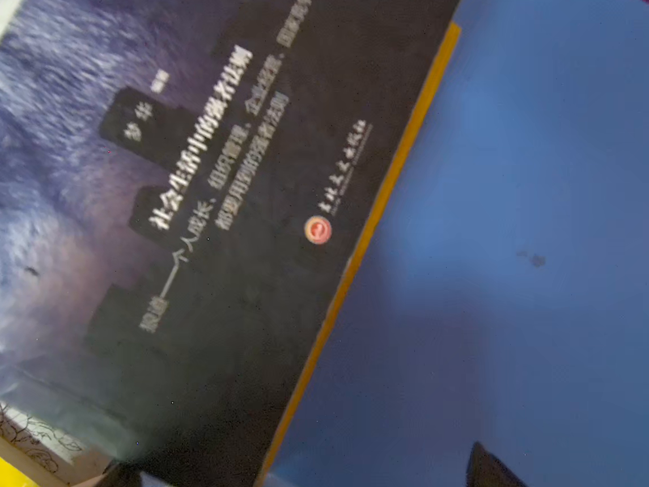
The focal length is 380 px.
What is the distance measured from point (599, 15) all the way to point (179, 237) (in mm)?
170

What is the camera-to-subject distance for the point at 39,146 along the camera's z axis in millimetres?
90

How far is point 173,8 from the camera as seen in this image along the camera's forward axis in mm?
100

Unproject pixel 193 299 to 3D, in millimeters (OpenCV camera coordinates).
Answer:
(-32, 13, 90)

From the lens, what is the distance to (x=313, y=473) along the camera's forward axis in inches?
4.40

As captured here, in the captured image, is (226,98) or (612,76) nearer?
(226,98)

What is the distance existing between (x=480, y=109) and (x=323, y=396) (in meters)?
0.106

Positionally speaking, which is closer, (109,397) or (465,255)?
(109,397)

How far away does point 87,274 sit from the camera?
0.286 ft

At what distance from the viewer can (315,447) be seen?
0.113 meters

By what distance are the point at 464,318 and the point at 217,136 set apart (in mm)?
92

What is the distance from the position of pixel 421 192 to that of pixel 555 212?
47mm

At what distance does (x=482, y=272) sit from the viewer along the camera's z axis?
12.9cm

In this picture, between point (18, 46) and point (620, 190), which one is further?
point (620, 190)

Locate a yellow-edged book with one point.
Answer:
[396, 175]

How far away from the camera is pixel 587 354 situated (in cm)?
12.8

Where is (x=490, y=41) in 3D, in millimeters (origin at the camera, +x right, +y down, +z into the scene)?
(60, -68, 145)

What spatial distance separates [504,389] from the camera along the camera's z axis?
0.123 meters
